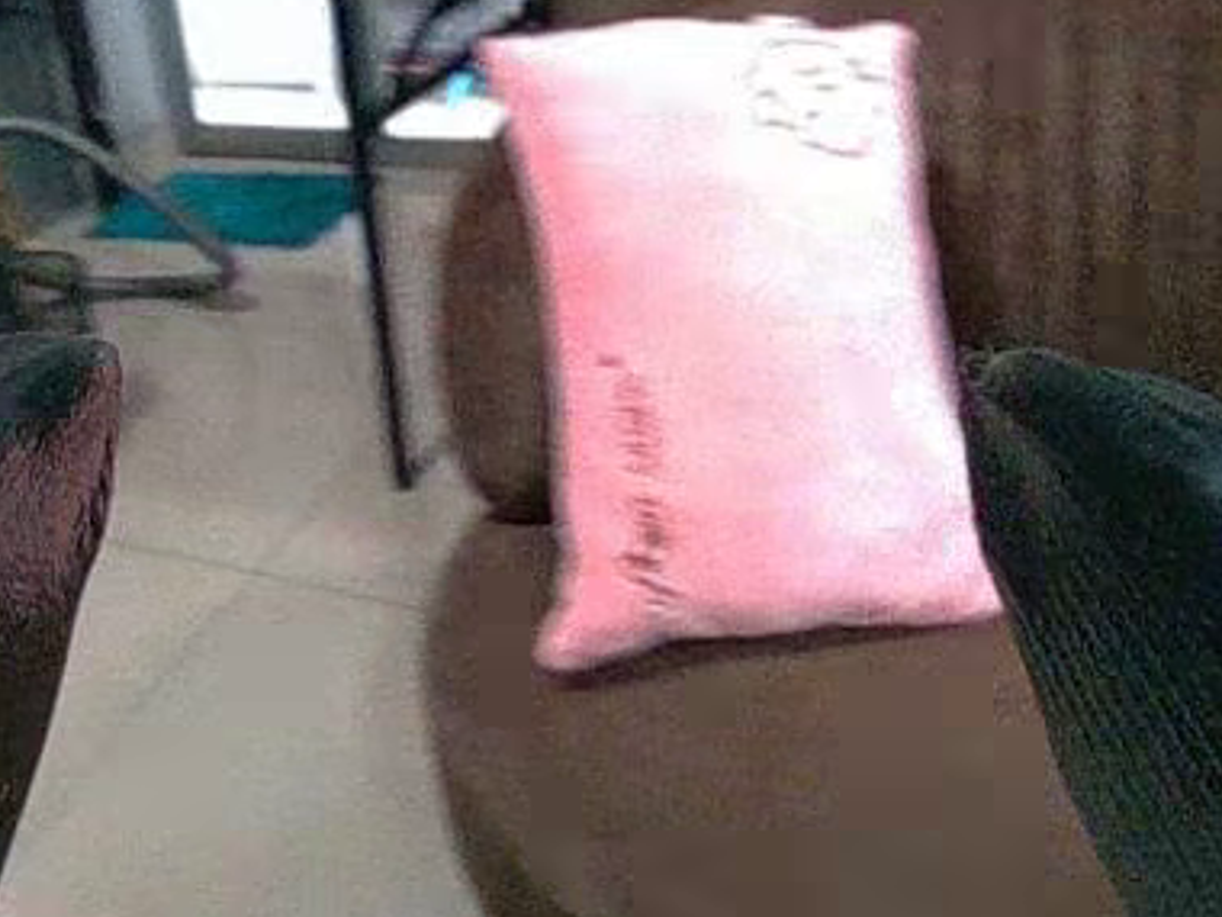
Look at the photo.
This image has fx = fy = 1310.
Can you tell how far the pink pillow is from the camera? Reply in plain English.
Somewhere near 0.739 m.
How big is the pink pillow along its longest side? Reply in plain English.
Best guess, 0.368 m.
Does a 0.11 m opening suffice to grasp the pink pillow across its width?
No
